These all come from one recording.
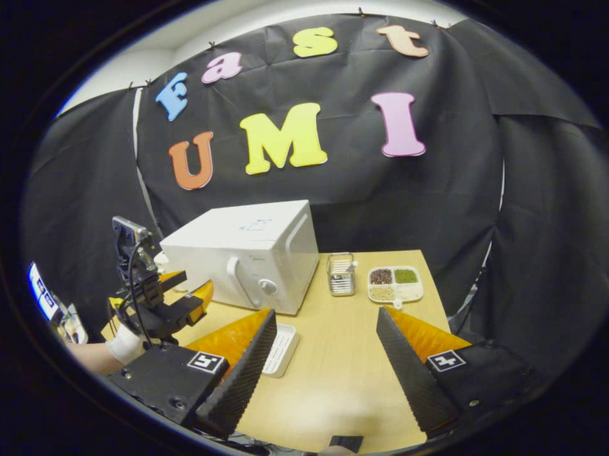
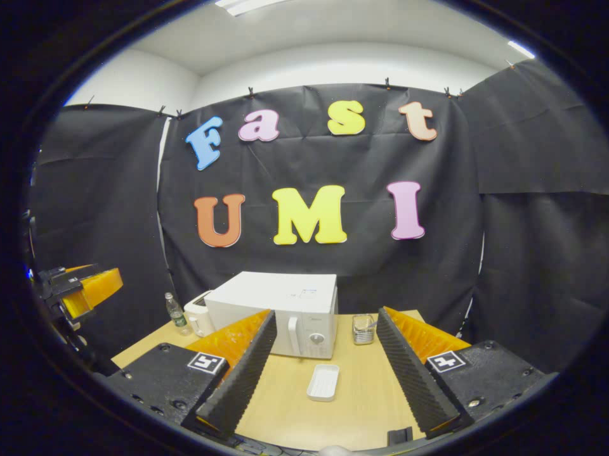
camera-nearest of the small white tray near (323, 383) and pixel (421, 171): The small white tray near (323, 383).
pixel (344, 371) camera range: 46.4 centimeters.
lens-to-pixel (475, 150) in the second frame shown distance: 70.8 centimeters.
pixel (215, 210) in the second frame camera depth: 103.0 centimeters.
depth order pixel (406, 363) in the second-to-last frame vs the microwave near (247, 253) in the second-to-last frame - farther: The microwave near (247, 253) in the second-to-last frame.
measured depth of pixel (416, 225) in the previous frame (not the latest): 72.8 centimeters.
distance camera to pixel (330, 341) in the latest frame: 50.4 centimeters.
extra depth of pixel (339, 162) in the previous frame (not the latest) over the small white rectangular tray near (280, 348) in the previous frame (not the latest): 35.1 centimeters.
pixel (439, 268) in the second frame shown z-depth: 83.4 centimeters.
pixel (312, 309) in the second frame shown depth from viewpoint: 50.2 centimeters.
